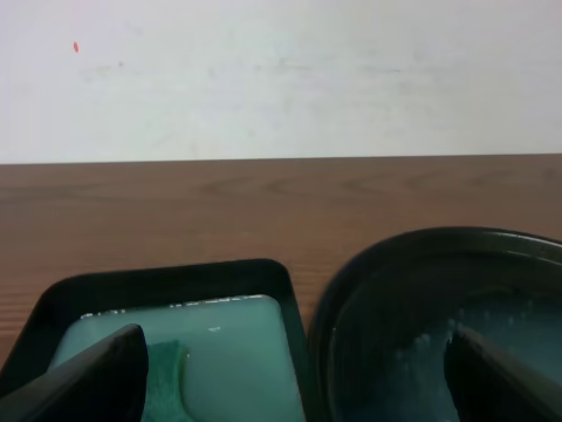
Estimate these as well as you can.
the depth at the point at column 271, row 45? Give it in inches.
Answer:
roughly 20.6 inches
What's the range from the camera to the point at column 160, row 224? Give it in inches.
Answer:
roughly 17.7 inches
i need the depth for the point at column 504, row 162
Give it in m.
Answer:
roughly 0.622 meters
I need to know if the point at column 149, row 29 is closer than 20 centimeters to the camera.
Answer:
no
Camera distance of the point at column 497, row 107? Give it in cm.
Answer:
roughly 59.8 centimeters
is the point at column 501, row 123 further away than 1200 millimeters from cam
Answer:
no
